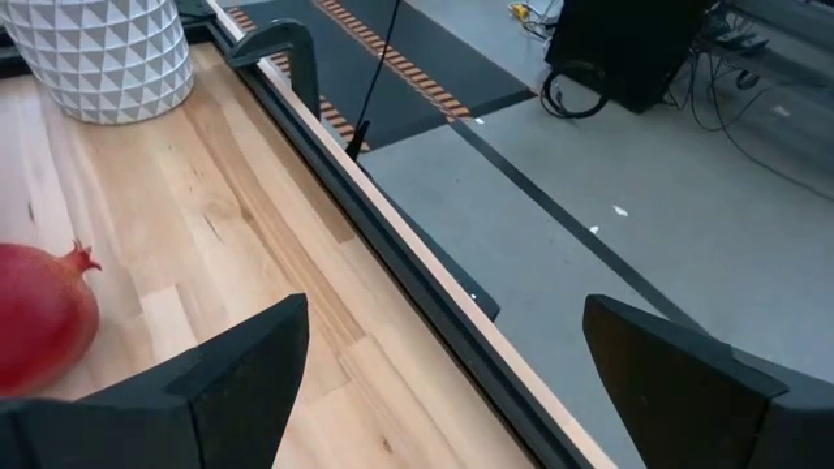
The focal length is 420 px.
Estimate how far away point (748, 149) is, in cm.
190.4
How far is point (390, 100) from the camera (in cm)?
188.8
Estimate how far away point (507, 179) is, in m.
1.629
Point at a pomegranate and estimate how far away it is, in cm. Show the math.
Location: (41, 319)
Opposite edges: (50, 254), (50, 383)
Size in pixels = 383 - 254 = 129 px
Real size: about 6.9 cm
Depth = focal length * real size / size in pixels = 420 * 6.9 / 129 = 22.5 cm
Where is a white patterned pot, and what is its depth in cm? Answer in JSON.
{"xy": [104, 52], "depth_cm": 34.7}
